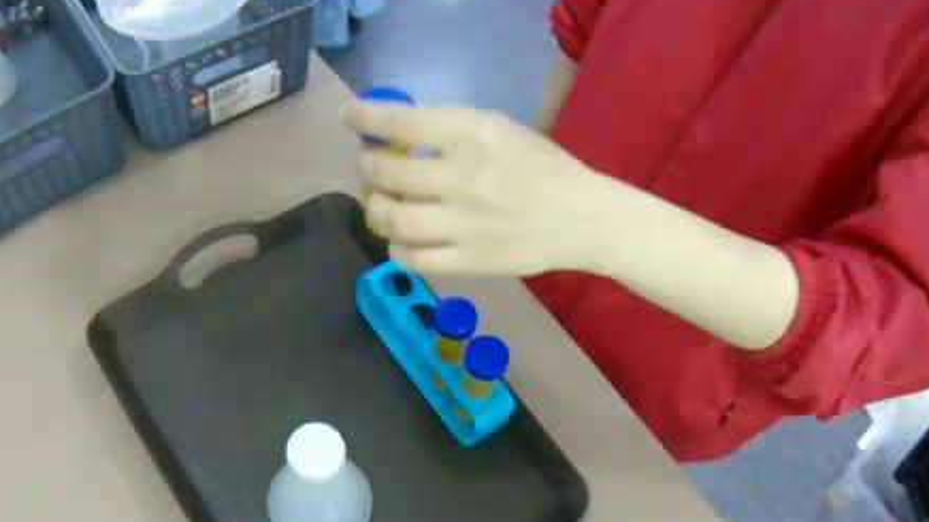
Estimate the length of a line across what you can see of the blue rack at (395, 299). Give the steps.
True span ≈ 17.2 cm
Edge pixels: (370, 271), (496, 429)
Span in the image = √((496 − 370)² + (429 − 271)²) = 202 px
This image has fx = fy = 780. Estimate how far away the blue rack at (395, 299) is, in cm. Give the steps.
Distance = focal length × true span ÷ span in the image = 780 × 17.2 ÷ 202 = 66.4 cm
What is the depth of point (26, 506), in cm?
60.3
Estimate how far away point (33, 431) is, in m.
0.633
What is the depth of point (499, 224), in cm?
40.8
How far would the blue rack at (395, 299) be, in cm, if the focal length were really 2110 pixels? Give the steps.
Distance = focal length × true span ÷ span in the image = 2110 × 17.2 ÷ 202 = 179.7 cm
